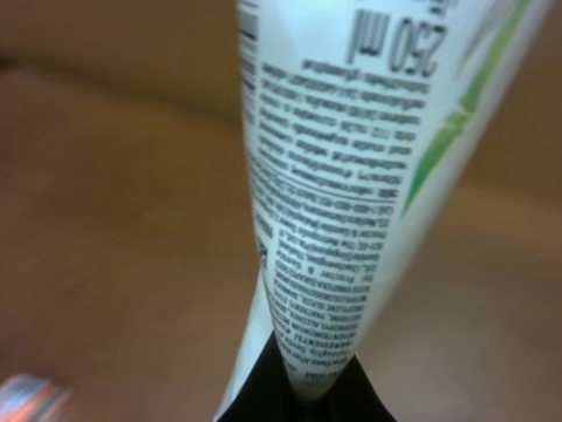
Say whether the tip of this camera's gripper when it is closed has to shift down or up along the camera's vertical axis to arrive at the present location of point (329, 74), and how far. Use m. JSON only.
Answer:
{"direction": "up", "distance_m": 0.054}

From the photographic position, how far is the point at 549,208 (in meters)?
0.389

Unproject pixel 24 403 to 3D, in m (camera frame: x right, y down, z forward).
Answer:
(-0.233, 0.176, 0.366)

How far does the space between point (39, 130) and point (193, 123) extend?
0.241 meters

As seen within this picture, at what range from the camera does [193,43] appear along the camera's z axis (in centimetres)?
50.0

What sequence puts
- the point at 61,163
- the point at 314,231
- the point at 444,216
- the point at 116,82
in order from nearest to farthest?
the point at 314,231
the point at 444,216
the point at 61,163
the point at 116,82

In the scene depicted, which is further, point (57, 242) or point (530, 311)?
point (57, 242)

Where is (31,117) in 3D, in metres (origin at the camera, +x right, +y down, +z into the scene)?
(-0.380, -0.143, 0.611)

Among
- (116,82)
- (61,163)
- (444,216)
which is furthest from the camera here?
(116,82)

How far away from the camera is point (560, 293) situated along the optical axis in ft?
1.129

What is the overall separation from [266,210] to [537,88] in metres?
0.394

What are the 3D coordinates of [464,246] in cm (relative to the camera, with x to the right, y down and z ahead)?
(19.4, 3.8, 38.5)

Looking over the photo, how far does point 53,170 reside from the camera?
0.544 m

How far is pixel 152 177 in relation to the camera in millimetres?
507

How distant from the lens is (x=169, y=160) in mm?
518

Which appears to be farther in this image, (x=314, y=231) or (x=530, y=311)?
(x=530, y=311)

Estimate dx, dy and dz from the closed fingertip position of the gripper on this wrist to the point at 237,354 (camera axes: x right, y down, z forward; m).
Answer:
(-0.050, 0.105, 0.280)

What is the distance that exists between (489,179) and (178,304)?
37.4 cm

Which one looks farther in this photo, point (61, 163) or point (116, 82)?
point (116, 82)

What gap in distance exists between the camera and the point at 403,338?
353 mm

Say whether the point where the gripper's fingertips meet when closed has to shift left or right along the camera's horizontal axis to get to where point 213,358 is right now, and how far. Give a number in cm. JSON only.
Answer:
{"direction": "left", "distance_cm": 7.3}

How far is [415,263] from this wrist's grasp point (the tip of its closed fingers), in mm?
321

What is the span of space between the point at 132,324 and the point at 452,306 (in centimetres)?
32.6

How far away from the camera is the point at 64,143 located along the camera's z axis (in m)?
0.568

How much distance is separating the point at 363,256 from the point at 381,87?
0.093 ft

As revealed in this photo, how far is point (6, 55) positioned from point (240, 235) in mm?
596

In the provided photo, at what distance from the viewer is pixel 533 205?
39.3 cm
